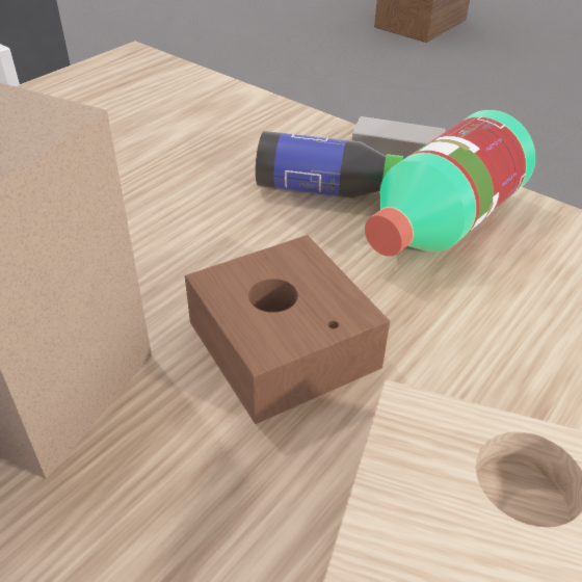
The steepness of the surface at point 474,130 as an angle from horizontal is 4 degrees.
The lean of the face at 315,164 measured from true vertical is 32 degrees.
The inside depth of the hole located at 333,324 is 5mm.
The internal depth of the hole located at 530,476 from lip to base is 25mm.
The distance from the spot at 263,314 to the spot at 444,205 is 150mm.
